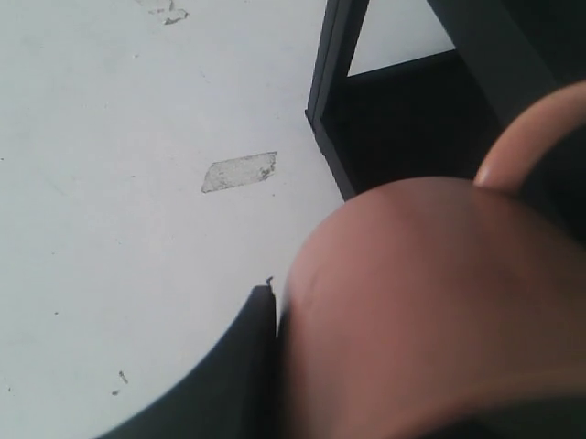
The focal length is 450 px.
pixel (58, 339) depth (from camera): 25 cm
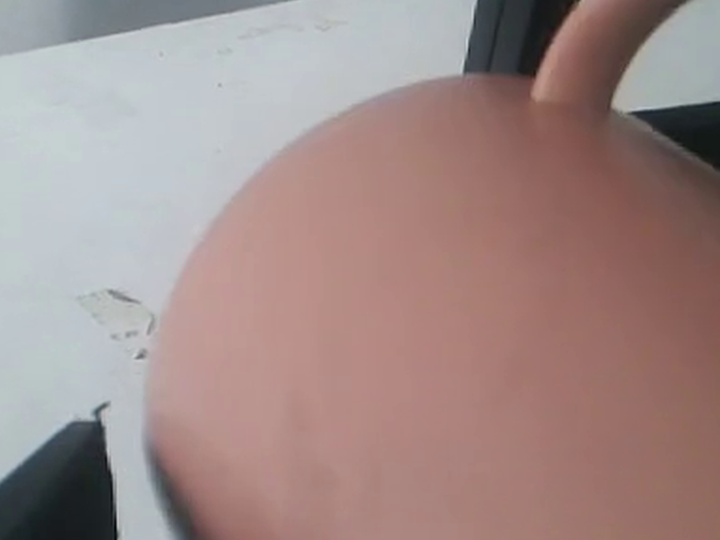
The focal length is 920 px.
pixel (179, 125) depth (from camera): 53 cm
